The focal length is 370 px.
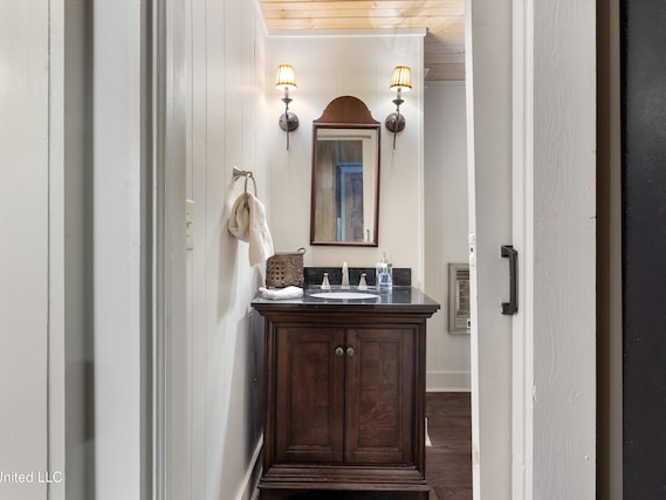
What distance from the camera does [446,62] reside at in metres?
2.71

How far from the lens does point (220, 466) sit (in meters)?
1.32

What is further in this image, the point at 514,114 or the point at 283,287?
the point at 283,287

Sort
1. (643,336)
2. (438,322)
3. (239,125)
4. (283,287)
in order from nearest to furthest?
(643,336) < (239,125) < (283,287) < (438,322)

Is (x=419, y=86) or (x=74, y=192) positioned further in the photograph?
(x=419, y=86)

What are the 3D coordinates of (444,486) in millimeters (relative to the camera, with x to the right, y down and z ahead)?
(554, 1177, 1850)

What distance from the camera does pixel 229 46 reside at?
147 centimetres

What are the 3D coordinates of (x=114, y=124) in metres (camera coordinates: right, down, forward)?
(-0.37, -0.21, 0.64)

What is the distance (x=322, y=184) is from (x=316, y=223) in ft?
0.84

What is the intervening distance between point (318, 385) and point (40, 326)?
1282 millimetres

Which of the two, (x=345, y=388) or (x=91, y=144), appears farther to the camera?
(x=345, y=388)

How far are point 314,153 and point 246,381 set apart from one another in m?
1.45

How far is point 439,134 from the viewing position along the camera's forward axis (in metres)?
2.94

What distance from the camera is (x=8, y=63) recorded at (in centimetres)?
56

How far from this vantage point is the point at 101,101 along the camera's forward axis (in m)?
0.64

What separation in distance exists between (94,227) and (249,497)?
5.11 ft

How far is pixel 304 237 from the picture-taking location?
8.08 ft

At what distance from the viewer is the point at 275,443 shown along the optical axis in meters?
1.69

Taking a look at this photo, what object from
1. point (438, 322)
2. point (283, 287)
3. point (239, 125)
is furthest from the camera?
point (438, 322)

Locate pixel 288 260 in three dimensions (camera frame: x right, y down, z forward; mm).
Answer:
(-252, 60, 2108)

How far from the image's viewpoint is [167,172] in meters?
0.69

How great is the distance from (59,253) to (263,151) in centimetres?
182

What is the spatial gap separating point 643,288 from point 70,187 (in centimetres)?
91
